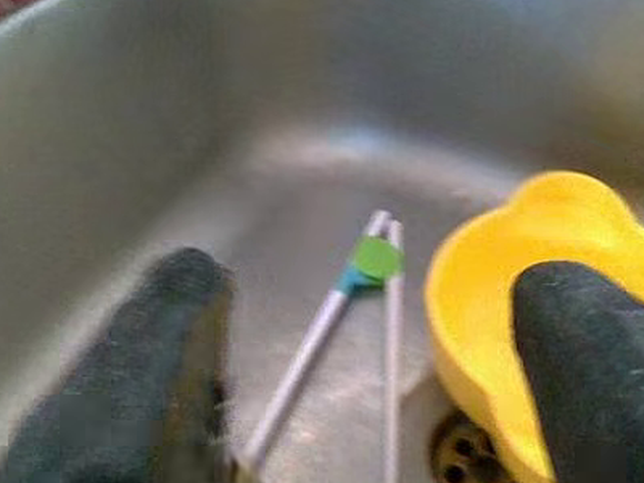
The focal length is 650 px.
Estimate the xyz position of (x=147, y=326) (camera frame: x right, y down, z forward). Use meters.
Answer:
(-0.020, 0.010, 0.073)

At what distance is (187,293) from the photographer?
0.080 metres

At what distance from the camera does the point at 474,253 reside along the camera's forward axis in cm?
26.7

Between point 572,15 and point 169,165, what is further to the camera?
point 169,165

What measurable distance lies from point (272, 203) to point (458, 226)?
0.319 ft

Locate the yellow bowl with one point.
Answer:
(487,288)

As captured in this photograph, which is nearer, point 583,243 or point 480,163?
point 583,243

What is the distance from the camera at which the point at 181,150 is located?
1.035 feet

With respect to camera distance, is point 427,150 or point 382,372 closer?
point 382,372

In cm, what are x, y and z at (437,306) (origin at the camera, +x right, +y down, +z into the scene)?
(4.4, 2.5, 25.0)

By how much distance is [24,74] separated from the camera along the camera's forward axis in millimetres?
231

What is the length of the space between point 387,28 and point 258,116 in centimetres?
7.9

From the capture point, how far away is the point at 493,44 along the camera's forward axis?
291 millimetres

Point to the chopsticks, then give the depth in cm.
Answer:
[374,261], 32.2 cm

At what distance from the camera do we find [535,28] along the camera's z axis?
0.276 m

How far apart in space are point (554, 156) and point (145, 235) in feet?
0.658

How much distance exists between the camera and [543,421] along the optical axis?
0.082 m

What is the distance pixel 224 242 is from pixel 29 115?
0.391 feet

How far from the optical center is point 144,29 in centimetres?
27.4
